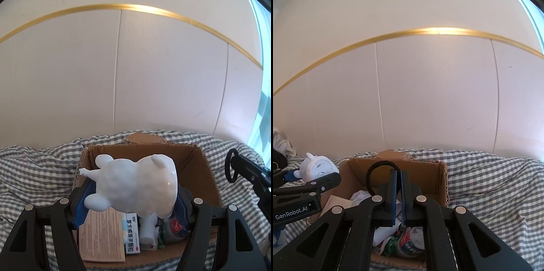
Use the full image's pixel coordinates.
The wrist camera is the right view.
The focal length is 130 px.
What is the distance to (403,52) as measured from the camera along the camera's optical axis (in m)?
0.345

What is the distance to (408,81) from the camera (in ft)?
1.228

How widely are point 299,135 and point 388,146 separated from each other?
57.7 centimetres

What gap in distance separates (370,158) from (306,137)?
51.9 cm

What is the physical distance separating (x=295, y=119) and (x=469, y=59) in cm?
87.0

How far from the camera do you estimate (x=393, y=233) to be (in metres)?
0.248

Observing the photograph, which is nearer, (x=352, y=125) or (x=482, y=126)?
(x=482, y=126)

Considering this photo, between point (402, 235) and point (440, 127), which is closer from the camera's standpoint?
point (402, 235)

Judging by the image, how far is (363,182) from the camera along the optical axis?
15.23 inches

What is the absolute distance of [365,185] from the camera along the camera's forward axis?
1.324 ft

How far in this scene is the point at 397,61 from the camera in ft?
1.177

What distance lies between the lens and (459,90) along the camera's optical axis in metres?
0.353

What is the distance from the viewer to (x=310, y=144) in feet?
1.804

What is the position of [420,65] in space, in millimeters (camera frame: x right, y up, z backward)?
(40, 213, -351)

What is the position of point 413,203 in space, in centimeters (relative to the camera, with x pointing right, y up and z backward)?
(0.4, -4.3, -7.4)

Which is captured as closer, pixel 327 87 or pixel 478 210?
pixel 478 210

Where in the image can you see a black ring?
(375, 169)

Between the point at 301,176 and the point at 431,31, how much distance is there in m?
0.486
